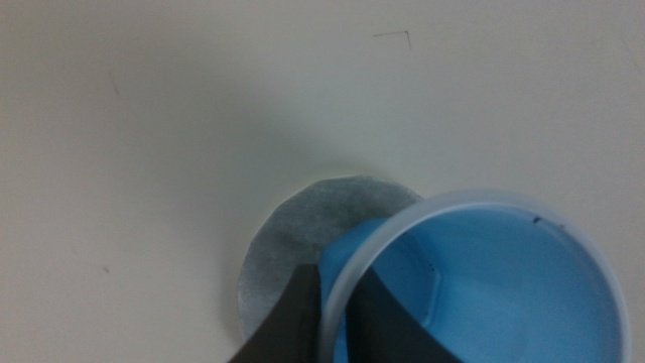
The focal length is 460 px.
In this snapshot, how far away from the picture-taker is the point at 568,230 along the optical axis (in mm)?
191

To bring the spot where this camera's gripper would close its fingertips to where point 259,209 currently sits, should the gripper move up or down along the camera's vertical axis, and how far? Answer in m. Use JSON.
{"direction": "up", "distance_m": 0.019}

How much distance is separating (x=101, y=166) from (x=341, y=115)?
0.092 meters

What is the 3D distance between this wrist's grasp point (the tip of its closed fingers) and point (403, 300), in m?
0.055

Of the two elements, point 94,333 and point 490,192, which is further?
point 490,192

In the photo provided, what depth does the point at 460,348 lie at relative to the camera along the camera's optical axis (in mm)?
155

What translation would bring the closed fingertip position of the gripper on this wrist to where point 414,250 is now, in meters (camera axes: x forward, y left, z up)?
(0.050, -0.029, 0.004)

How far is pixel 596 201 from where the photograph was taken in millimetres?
203

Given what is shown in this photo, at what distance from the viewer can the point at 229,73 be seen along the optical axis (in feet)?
0.579

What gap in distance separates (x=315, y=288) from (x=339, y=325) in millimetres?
10

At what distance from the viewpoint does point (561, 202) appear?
200 millimetres

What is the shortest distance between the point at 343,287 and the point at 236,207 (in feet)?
0.257

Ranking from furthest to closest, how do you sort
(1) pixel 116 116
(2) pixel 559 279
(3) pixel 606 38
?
1. (3) pixel 606 38
2. (1) pixel 116 116
3. (2) pixel 559 279

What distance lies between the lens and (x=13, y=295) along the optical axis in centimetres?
15.7

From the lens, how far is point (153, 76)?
171 millimetres

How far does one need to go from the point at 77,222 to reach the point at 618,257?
0.222 meters

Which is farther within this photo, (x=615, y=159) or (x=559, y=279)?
(x=615, y=159)

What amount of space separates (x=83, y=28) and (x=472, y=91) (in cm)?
15.6

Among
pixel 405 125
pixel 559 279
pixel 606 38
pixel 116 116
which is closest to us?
pixel 559 279

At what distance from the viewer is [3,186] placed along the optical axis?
0.159 meters

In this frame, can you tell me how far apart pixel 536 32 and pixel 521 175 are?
2.56 inches

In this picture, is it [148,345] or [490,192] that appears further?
[490,192]

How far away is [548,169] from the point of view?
0.658 ft

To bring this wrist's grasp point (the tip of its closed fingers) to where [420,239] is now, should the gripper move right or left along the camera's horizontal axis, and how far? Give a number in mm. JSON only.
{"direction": "right", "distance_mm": 31}

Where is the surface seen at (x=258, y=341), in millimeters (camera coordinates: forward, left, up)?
(81, 12, -28)

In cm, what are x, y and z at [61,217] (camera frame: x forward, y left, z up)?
(16.2, 9.4, -1.2)

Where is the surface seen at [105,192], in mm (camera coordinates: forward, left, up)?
(165, 80, -3)
